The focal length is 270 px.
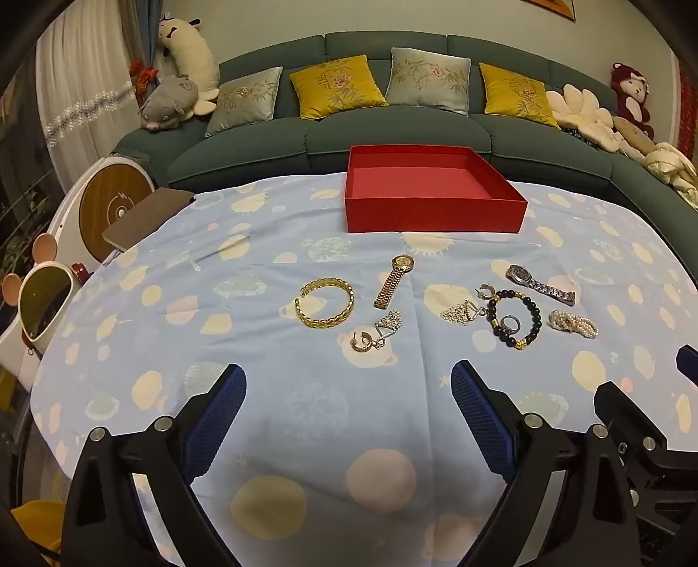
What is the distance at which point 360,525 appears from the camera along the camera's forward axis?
0.413 feet

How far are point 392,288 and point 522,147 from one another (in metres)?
0.983

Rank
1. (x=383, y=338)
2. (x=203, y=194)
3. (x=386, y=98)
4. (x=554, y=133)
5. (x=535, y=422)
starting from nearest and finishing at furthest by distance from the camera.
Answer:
(x=535, y=422), (x=383, y=338), (x=203, y=194), (x=554, y=133), (x=386, y=98)

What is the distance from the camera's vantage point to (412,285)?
0.269 meters

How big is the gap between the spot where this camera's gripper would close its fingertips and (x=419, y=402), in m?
0.088

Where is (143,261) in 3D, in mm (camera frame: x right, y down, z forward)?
(-353, -54, 359)

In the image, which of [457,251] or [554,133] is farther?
[554,133]

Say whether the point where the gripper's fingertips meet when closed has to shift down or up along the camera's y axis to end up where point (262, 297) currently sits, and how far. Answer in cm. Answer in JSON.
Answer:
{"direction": "up", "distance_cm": 3.1}

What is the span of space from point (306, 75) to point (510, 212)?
133.7cm

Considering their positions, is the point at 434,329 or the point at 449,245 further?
the point at 449,245

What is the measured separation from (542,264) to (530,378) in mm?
162

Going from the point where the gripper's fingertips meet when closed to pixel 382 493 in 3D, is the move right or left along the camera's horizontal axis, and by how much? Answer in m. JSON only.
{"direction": "right", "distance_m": 0.021}

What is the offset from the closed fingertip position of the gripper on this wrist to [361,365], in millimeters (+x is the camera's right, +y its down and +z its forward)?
(9, 23, 83)

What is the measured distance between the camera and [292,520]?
12.9 cm

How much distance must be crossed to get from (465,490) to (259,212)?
44.8 centimetres

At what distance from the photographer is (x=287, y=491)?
0.145 meters

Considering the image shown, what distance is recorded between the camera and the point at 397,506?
5.25 inches

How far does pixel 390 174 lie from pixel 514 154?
0.712 metres

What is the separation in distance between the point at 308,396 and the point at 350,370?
0.131 feet

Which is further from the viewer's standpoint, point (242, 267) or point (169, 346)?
point (242, 267)

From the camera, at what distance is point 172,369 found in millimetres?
218

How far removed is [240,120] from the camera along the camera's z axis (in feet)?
3.621

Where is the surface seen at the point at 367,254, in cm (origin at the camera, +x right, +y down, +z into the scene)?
(2.0, -4.5, 30.8)

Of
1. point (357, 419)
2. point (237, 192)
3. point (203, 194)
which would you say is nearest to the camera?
point (357, 419)

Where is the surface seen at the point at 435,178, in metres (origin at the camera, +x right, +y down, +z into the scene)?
(0.155, -0.210, 0.448)

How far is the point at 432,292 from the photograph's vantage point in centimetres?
25.9

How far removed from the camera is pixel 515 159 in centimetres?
80.3
